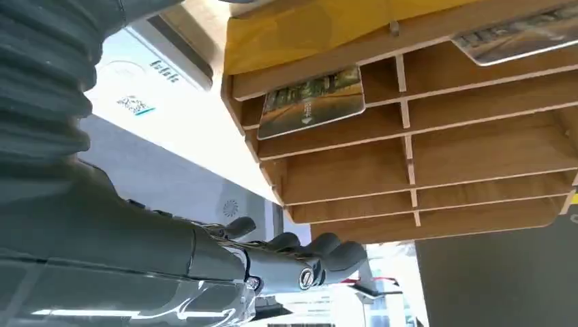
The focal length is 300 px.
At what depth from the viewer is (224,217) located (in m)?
1.506

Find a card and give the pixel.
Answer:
(309,102)

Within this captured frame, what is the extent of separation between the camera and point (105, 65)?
197 millimetres

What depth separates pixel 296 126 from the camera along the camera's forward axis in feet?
0.462
